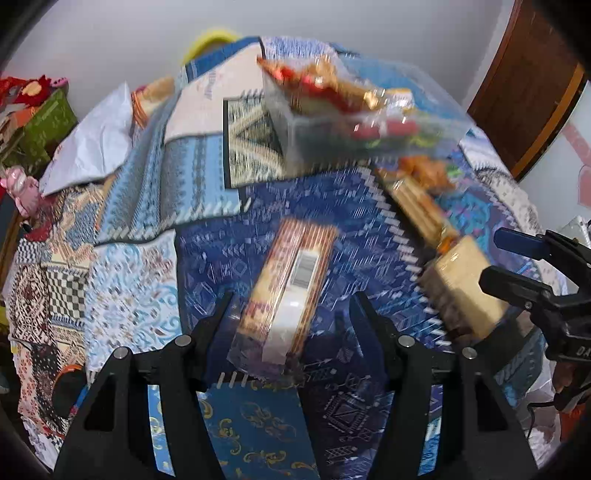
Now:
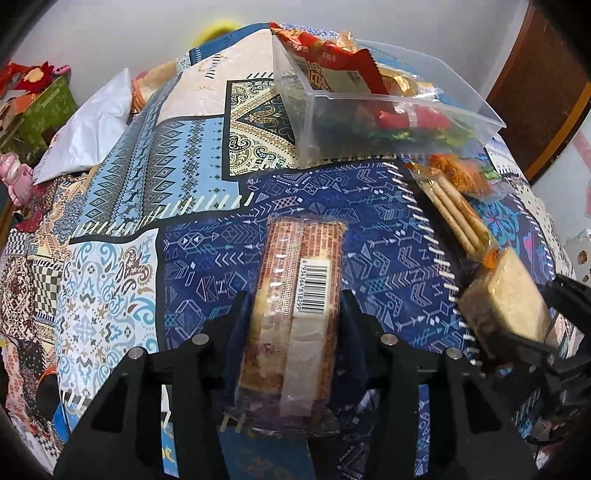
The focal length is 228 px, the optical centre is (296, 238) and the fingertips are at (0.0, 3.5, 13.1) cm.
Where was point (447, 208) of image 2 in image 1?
[408, 205]
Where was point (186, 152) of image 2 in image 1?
[193, 167]
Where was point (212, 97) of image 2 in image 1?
[211, 116]
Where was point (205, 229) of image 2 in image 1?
[214, 229]
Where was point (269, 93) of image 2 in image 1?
[261, 111]
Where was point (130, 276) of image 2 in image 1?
[154, 269]
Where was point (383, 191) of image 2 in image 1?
[355, 194]
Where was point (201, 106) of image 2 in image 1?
[202, 124]
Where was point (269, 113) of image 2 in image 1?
[261, 129]
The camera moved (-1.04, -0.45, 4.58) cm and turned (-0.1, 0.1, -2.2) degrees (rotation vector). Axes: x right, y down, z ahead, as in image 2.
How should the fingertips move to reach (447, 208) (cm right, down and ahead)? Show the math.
Same point in image 1: (408, 205)
Lens distortion: too large to triangulate
Depth by eye ≈ 14.3 cm
Right of the camera ≈ 11.4 cm
Down from the camera ≈ -2.2 cm
From the fingertips = (right, down, depth) − fingertips = (11.4, -2.2, 14.3) − (0.0, 3.5, 13.1) = (11.4, -5.7, 1.2) cm
If I closed now, would that point be between the fingertips? no
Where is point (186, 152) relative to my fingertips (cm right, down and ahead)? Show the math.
Same point in image 1: (193, 167)
Lens distortion: too large to triangulate
Depth by eye ≈ 18.9 cm
Right of the camera ≈ -10.5 cm
Down from the camera ≈ -8.2 cm
From the fingertips = (right, down, depth) − fingertips = (-10.5, -8.2, 18.9) − (0.0, 3.5, 13.1) = (-10.5, -11.7, 5.8) cm
If I closed now, would that point be between the fingertips? no
